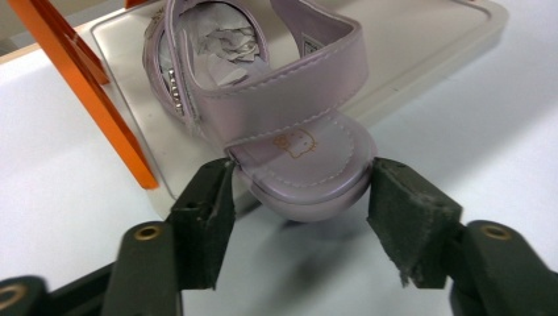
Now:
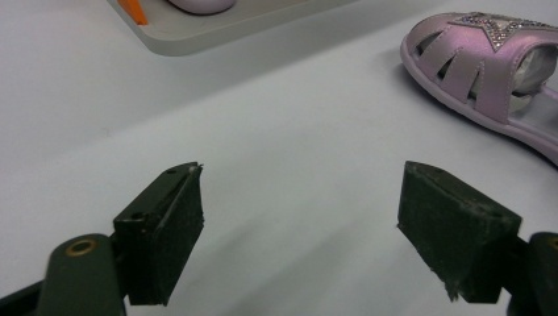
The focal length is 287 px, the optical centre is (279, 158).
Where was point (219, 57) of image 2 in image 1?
[262, 227]
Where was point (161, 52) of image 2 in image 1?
hidden
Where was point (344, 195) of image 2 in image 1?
out of view
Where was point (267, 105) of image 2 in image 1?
out of view
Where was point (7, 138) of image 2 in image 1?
out of view
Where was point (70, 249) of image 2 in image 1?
on the gripper
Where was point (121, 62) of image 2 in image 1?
hidden
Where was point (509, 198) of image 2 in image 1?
out of view
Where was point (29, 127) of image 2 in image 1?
out of view
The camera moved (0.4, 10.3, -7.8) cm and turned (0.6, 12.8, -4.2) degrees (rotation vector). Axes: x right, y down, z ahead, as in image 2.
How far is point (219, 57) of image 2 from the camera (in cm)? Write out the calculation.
Same point in image 1: (262, 227)
Lens distortion: small
Without the rotation = (262, 227) rotated by (-0.6, -12.8, 4.2) degrees = (190, 229)
Shift in y = 229 − 57 = 172 px
Pixels from centre = 229 − 158 = 71 px
Depth = (focal length × move down − pixels from centre × move ahead) / shift = (287 × 10.3 − 71 × (-7.8)) / 172 = (2956.1 − (-553.8)) / 172 = 3509.9 / 172 = 20.4 cm
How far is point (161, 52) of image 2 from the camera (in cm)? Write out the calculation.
Same point in image 1: hidden, so can't triangulate
Estimated depth ≈ 19.7 cm
